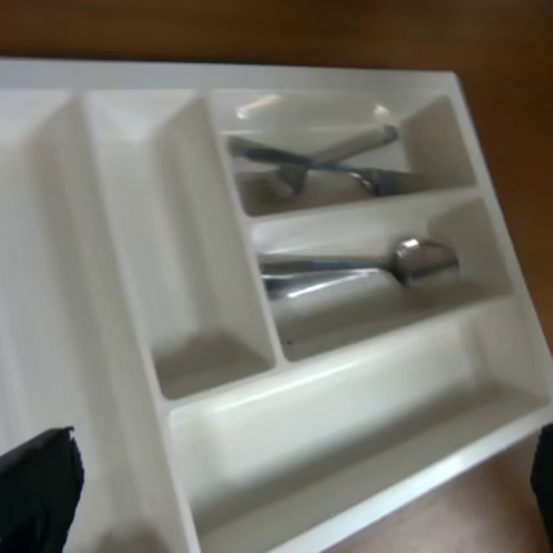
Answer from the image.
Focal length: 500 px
how far to the spoon near (294,275) from the fingertips
No need to be exact.
31 centimeters
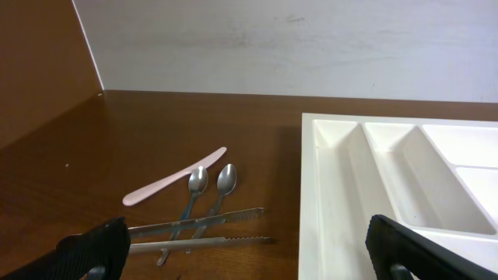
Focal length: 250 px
how far to the knife near (135,197) from the fingertips
No need to be exact.
30 centimeters
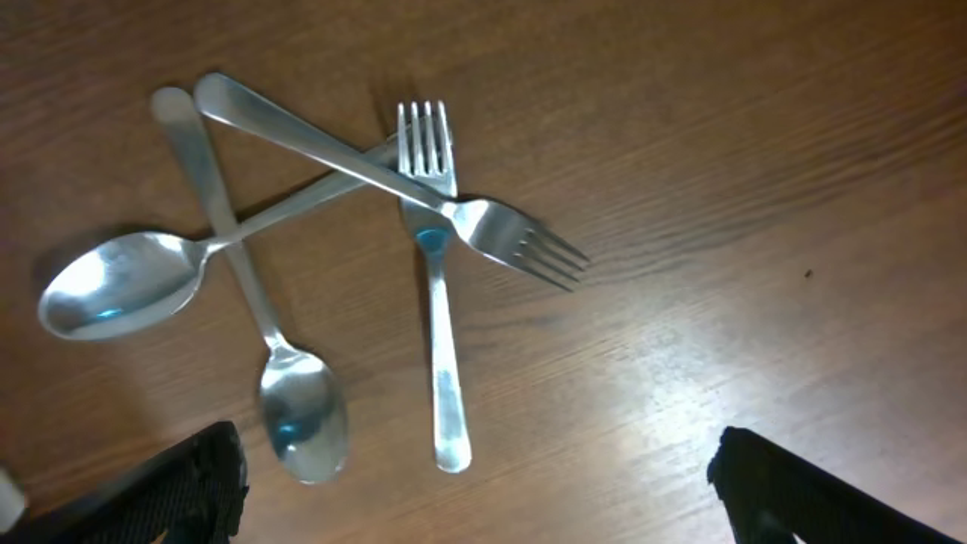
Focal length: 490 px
how far to the spoon handle near (173,105) from the fingertips
No need to be exact.
21 centimeters
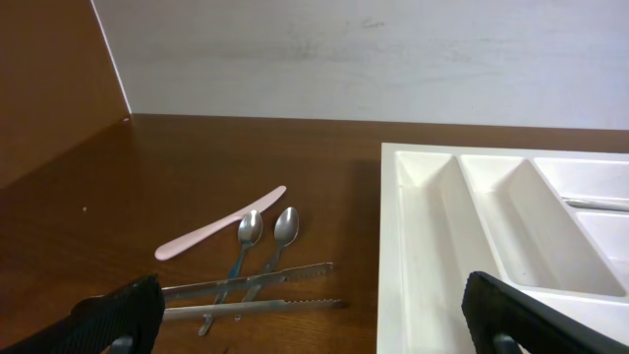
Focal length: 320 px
how far to the tray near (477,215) from the fingertips
No need to be exact.
26 centimeters
